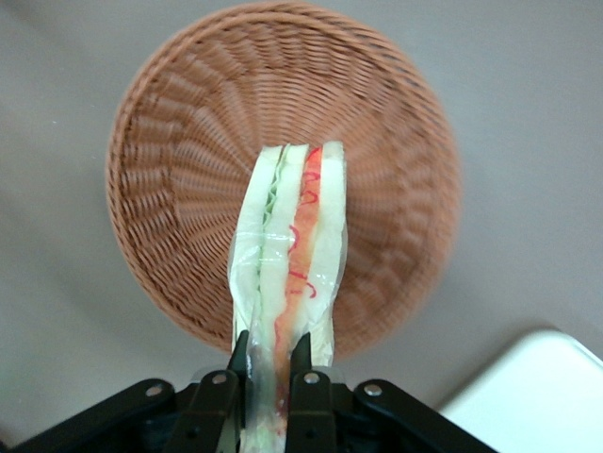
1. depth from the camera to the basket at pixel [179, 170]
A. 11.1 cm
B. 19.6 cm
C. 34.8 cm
C
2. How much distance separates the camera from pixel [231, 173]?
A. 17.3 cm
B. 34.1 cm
B
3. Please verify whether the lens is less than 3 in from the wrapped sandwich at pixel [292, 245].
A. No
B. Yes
A
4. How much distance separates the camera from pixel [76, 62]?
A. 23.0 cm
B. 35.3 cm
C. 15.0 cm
B
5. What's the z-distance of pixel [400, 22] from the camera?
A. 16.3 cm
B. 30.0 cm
B
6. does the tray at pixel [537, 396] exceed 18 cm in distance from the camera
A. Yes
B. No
A
